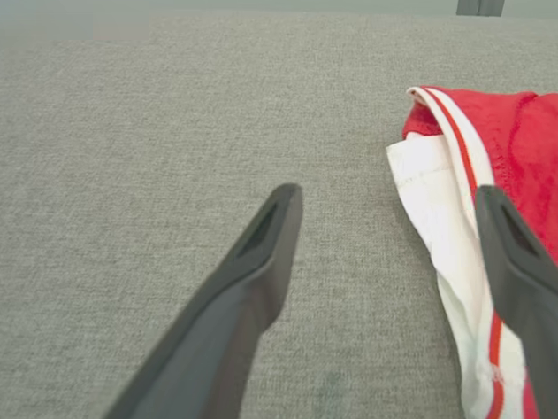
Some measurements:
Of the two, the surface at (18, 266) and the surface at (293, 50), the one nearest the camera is the surface at (18, 266).
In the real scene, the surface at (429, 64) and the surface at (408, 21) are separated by 9.4 centimeters, point to point.
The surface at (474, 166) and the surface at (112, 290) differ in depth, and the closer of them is the surface at (474, 166).
